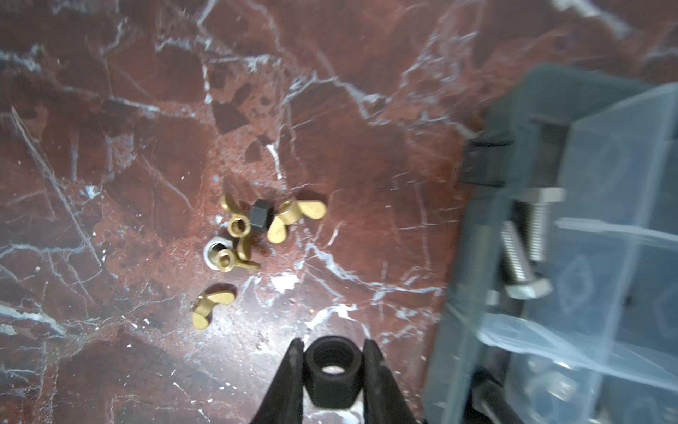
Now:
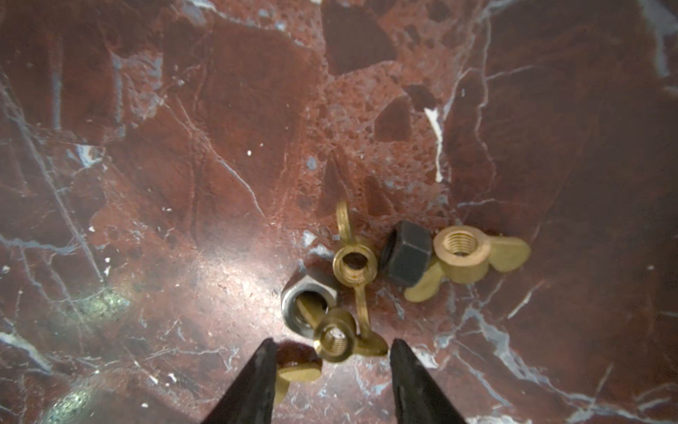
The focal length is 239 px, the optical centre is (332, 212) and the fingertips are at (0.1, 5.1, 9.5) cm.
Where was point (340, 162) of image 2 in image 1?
[230, 176]
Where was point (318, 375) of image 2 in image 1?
[233, 298]
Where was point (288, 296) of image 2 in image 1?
[206, 249]
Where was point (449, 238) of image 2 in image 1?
[282, 204]
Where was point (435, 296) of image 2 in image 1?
[288, 239]
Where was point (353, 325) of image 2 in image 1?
[236, 254]
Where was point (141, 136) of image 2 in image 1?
[123, 177]
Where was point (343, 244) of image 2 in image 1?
[233, 217]
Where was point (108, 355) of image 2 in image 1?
[104, 314]
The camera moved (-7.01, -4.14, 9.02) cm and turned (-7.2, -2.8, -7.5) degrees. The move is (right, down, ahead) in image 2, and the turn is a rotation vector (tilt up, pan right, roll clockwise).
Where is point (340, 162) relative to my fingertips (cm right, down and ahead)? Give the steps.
In image 1: (230, 176)
Lens distortion: small
With the camera's turn undone = (230, 176) rotated by (7.2, 2.8, 7.5) degrees = (248, 133)
Shift in x = 248 - 340 = -92 px
Pixels from centre = 248 - 332 = -84 px
Depth = (focal length * move right - pixels from centre * move ahead) / shift = (239 * (-7.01) - (-84) * 9.02) / (-92) = (-1675.39 - (-757.68)) / (-92) = -917.71 / (-92) = 10.0 cm
Right of the camera = (x - centre x) * depth / focal length = (340 - 332) * 10.0 / 239 = 0.3 cm
Down from the camera = (y - centre y) * depth / focal length = (162 - 212) * 10.0 / 239 = -2.1 cm
Offset = (right, down, depth) - fingertips = (0.3, -2.1, 10.0) - (0.1, 5.1, 9.5) = (0.2, -7.2, 0.5) cm
Between the fingers? no
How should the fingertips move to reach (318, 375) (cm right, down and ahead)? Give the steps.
In image 1: (233, 298)
Lens distortion: small
With the camera's turn undone = (233, 298) rotated by (7.2, 2.8, 7.5) degrees = (241, 252)
Shift in y = 252 - 375 = -123 px
Pixels from centre = 252 - 212 = 40 px
Depth = (focal length * move down - pixels from centre * move ahead) / shift = (239 * (-4.14) - 40 * 9.02) / (-123) = (-989.46 - 360.8) / (-123) = -1350.26 / (-123) = 11.0 cm
Right of the camera ≈ -0.6 cm
Down from the camera ≈ 7.0 cm
Offset = (right, down, depth) - fingertips = (-0.6, 7.0, 11.0) - (0.1, 5.1, 9.5) = (-0.7, 1.9, 1.5) cm
Between the fingers? no
